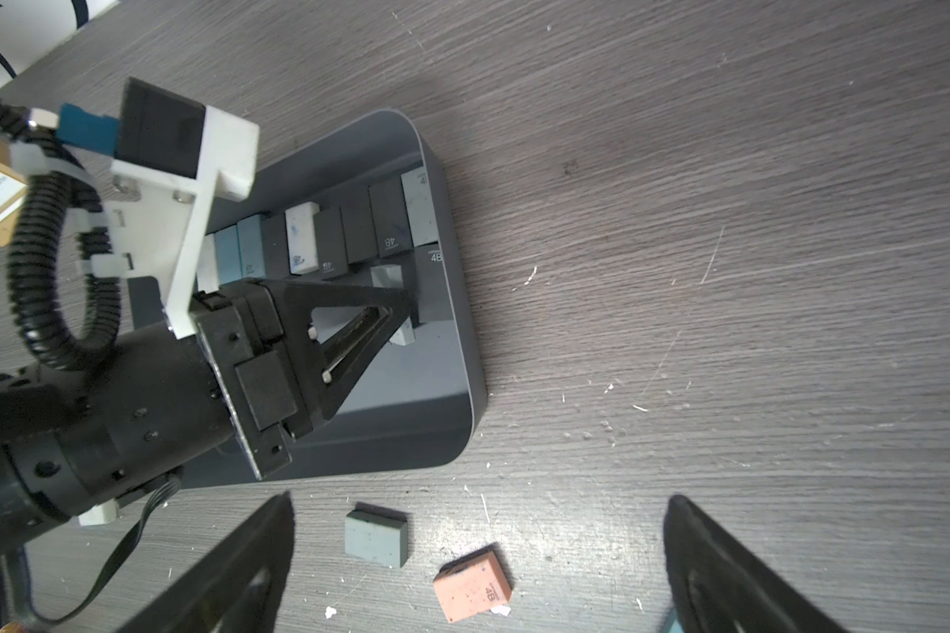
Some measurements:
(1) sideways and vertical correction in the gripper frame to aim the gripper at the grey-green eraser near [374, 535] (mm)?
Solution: The gripper should go 78 millimetres to the left and 164 millimetres down.
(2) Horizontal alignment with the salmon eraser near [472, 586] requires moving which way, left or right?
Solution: Left, judging by the image.
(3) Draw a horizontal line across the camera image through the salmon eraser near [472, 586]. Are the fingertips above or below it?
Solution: The fingertips appear above the salmon eraser near [472, 586] in the camera image.
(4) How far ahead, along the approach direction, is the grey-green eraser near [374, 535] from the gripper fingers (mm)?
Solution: Close to 100 millimetres.
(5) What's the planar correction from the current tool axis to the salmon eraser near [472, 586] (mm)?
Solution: To center the salmon eraser near [472, 586] on the tool axis, the gripper moves 10 millimetres to the left and 163 millimetres down.
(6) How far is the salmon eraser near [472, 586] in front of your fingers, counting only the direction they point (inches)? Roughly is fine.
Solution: Something like 3 inches.
